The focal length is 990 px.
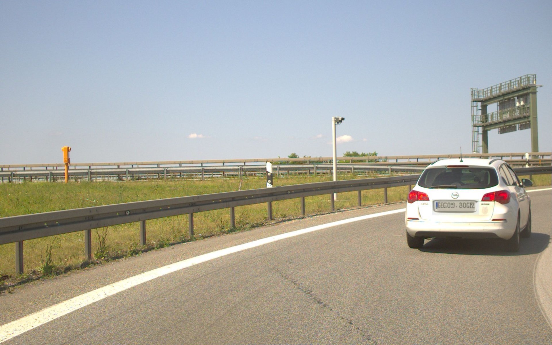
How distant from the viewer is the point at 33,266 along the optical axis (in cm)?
1295

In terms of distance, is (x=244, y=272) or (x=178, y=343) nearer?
(x=178, y=343)

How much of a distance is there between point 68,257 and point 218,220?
25.8 ft

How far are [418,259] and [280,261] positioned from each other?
206 cm

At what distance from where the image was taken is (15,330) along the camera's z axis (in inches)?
329

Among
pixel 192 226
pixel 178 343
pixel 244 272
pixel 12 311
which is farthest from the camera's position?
pixel 192 226

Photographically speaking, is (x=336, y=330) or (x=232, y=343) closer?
(x=232, y=343)

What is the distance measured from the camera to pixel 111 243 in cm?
1670

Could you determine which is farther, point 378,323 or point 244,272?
point 244,272

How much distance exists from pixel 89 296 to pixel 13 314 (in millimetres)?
1295

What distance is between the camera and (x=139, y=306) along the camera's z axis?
9.81m

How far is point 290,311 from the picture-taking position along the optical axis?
31.7ft

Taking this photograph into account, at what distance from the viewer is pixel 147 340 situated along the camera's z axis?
7.98 m

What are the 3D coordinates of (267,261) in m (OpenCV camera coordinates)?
(-0.10, 1.32, 14.15)

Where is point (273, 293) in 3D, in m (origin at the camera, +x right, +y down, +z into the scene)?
(-0.01, 1.36, 10.86)

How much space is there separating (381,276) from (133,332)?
4973mm

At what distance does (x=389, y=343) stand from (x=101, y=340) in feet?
7.72

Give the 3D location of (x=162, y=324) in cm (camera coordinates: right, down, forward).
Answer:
(-100, 138, 879)

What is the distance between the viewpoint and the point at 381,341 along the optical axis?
26.9 feet

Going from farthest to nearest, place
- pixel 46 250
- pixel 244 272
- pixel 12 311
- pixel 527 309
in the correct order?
pixel 46 250, pixel 244 272, pixel 527 309, pixel 12 311

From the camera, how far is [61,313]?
9.30 metres

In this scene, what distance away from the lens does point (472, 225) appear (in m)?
14.5

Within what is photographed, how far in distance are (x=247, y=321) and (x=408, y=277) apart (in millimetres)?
4058
